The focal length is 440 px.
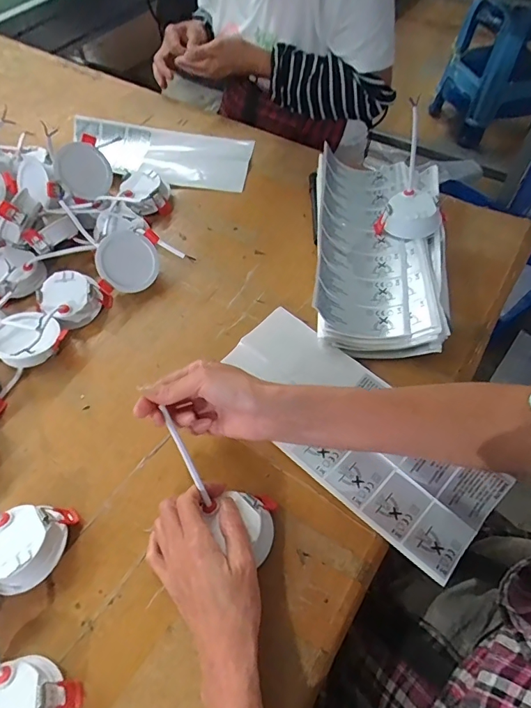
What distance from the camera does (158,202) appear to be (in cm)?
63.4

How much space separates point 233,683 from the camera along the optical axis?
29.7cm

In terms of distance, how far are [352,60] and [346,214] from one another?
35.1 centimetres

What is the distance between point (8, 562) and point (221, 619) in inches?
7.26

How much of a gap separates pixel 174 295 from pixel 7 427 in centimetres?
23.6

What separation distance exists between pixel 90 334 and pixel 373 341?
13.02 inches

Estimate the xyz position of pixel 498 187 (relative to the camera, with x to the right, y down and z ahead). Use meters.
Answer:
(0.986, -0.703, 1.861)

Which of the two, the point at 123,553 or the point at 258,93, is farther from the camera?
the point at 258,93

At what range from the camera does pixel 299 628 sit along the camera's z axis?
0.35 meters

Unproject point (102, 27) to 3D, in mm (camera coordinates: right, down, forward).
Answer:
(-540, -1078, 1453)

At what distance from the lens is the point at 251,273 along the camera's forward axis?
57.1cm

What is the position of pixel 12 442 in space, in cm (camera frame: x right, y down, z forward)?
(-25.8, 9.1, 44.9)

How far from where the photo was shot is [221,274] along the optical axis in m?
0.57

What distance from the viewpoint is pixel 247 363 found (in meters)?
0.48

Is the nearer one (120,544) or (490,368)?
(120,544)

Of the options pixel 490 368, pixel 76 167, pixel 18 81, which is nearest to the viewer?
pixel 76 167

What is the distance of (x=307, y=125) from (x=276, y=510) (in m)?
0.75

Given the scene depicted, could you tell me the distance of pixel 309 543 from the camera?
1.272 ft

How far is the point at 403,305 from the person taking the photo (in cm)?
49.8

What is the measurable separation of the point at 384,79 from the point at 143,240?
517mm

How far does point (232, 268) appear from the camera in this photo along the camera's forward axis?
0.58m

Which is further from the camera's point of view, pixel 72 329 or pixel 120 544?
pixel 72 329

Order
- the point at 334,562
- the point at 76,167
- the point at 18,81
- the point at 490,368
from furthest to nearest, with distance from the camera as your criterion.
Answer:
the point at 490,368 → the point at 18,81 → the point at 76,167 → the point at 334,562
